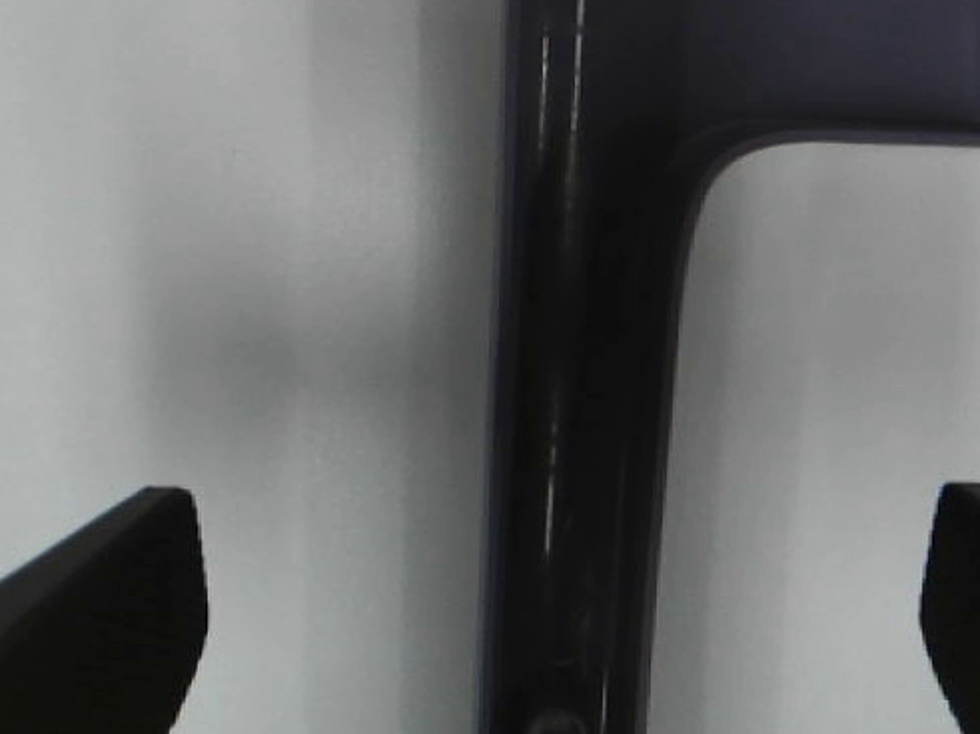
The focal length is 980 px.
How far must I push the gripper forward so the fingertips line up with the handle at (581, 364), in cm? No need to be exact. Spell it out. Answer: six centimetres
